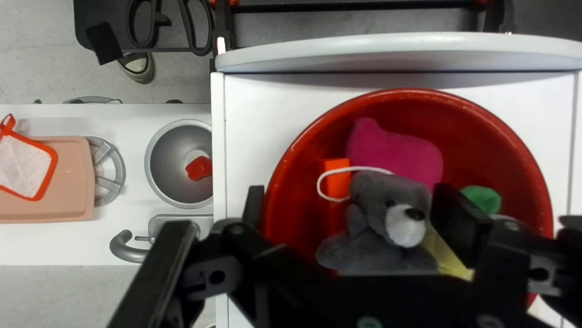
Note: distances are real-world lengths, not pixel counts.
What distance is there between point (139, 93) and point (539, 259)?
1.101m

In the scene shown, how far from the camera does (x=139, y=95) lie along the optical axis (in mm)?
1033

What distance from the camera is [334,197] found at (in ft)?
0.624

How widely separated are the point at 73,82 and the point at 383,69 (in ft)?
3.637

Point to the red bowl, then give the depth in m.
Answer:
(523, 155), 0.180 m

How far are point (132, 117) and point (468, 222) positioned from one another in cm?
60.0

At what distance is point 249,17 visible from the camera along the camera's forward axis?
0.347m

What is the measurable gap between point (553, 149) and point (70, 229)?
71.3 cm

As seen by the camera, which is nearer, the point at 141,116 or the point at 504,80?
the point at 504,80

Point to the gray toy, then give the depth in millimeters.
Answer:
(386, 218), 156 millimeters

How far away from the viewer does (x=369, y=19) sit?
34.7 centimetres

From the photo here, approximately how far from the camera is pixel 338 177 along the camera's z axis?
0.190 m

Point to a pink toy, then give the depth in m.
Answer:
[395, 150], 0.195 m

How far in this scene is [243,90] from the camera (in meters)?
0.229

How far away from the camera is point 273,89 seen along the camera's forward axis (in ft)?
0.753

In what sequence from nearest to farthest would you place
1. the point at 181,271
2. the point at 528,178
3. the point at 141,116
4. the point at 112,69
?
1. the point at 181,271
2. the point at 528,178
3. the point at 141,116
4. the point at 112,69

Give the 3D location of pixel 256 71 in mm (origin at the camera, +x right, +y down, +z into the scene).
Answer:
(-23, -63, 226)

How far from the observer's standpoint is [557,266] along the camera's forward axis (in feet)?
0.366

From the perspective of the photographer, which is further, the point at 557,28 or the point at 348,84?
the point at 557,28

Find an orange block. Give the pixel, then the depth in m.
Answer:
[338,177], 0.190 m

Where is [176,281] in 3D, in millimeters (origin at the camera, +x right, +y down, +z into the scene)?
(-31, 32, 92)
